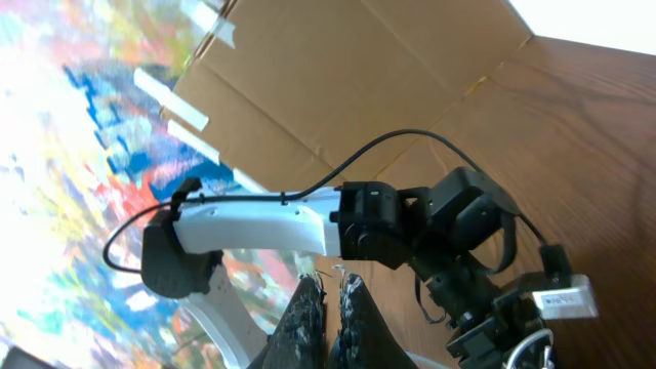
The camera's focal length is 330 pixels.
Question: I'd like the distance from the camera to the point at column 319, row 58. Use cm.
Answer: 87.0 cm.

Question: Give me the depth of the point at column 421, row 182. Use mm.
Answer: 782 mm.

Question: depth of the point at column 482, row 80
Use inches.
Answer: 33.9 in.

